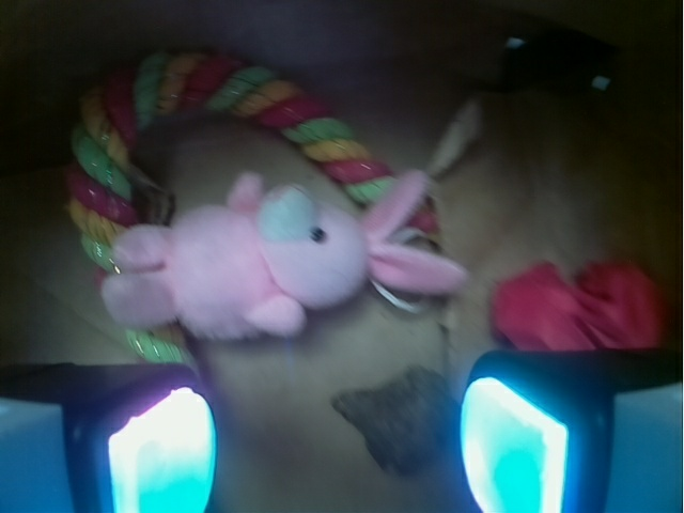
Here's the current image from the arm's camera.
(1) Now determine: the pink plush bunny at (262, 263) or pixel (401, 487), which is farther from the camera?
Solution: pixel (401, 487)
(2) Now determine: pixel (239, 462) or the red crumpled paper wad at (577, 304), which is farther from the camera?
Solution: pixel (239, 462)
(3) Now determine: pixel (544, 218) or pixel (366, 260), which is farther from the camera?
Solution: pixel (544, 218)
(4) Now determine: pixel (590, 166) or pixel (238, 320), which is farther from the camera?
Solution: pixel (590, 166)
